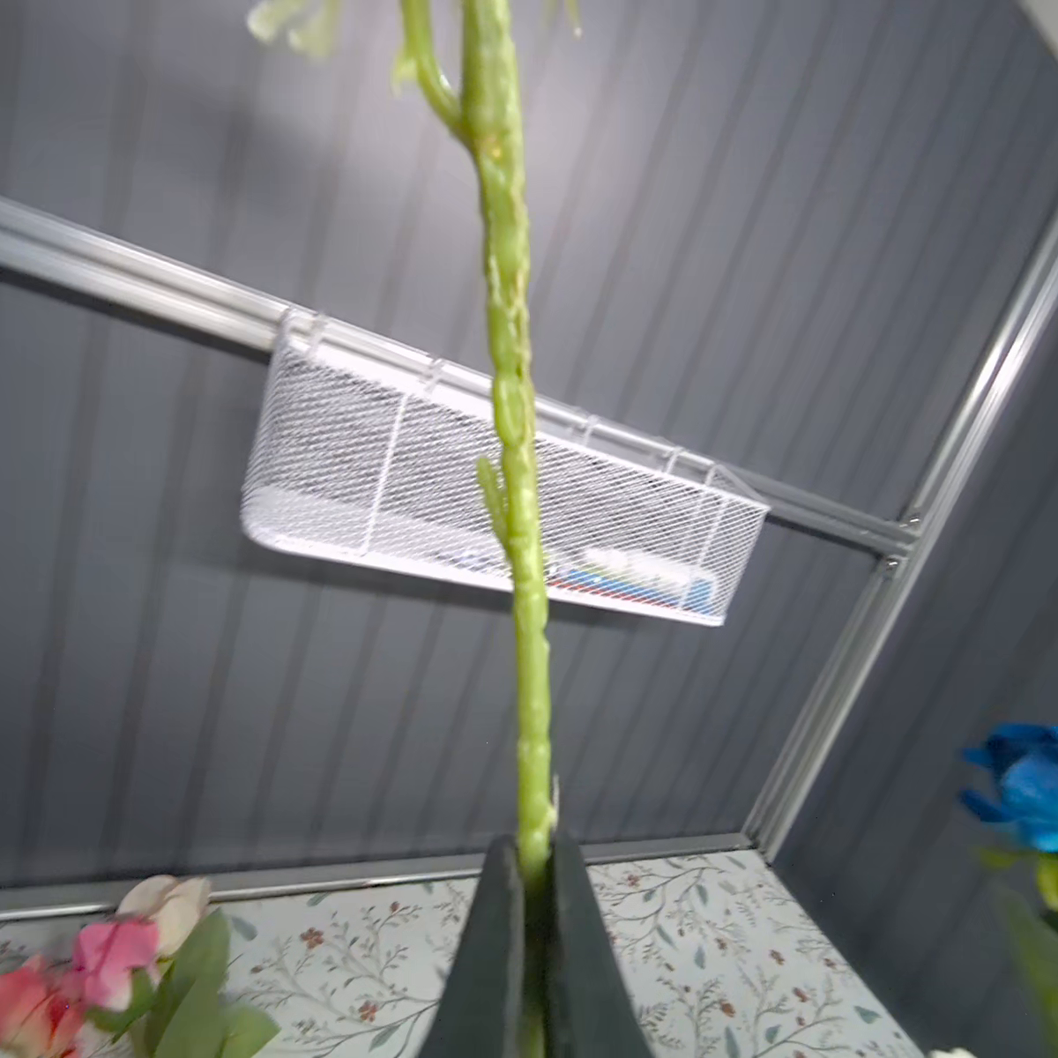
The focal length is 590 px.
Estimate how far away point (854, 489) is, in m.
0.720
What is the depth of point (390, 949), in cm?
52.8
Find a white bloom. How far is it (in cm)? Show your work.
Pixel: (173, 901)
Edge pixels: (145, 879), (193, 927)
Apparent size = sqrt((193 - 145)^2 + (927 - 879)^2) = 68 px
Physical size: about 5.1 cm
Distance from the camera = focal length * physical size / apparent size = 590 * 5.1 / 68 = 44.2 cm
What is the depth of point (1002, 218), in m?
0.653
